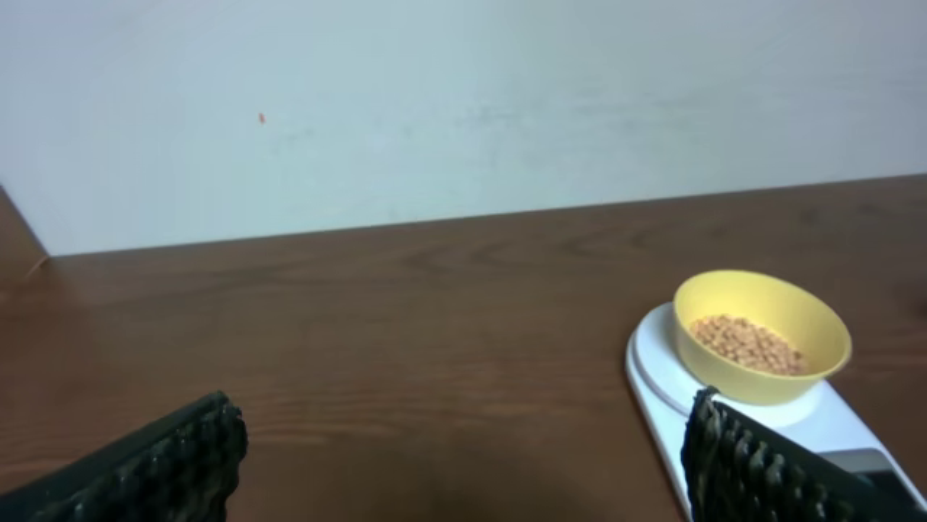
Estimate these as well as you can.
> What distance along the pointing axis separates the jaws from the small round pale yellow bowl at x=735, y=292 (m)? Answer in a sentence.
In the pointing direction, the distance still to close between the jaws and the small round pale yellow bowl at x=735, y=292 is 0.281 meters.
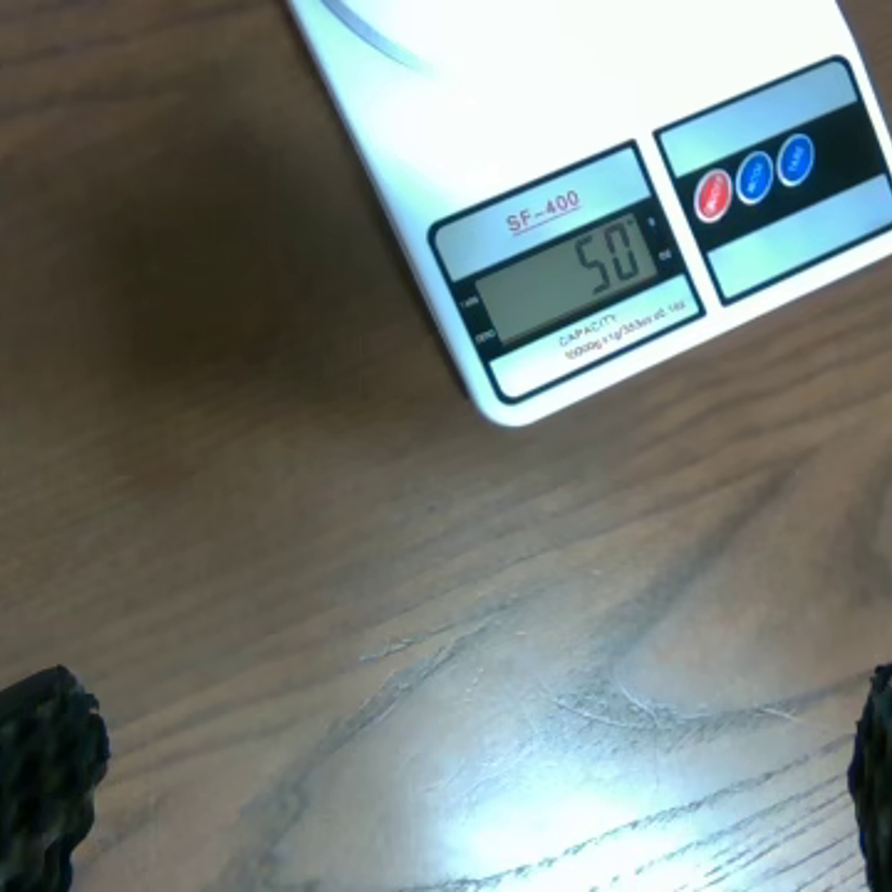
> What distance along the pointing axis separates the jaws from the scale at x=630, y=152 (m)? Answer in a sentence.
In the pointing direction, the distance still to close between the jaws and the scale at x=630, y=152 is 0.175 meters.
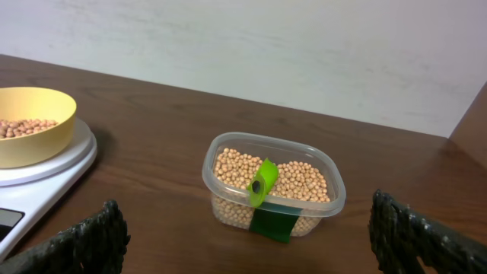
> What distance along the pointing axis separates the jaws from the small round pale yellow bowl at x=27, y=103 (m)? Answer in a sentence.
In the pointing direction, the distance still to close between the jaws and the small round pale yellow bowl at x=27, y=103 is 0.222 meters.
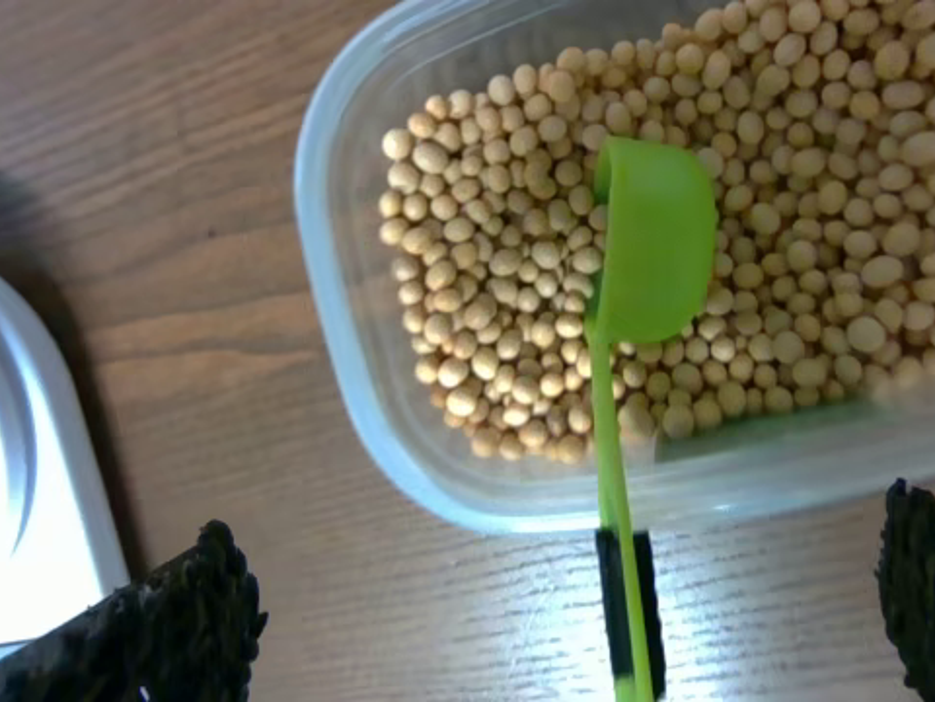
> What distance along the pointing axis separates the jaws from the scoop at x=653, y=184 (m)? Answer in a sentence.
In the pointing direction, the distance still to close between the jaws and the scoop at x=653, y=184 is 0.059 meters.
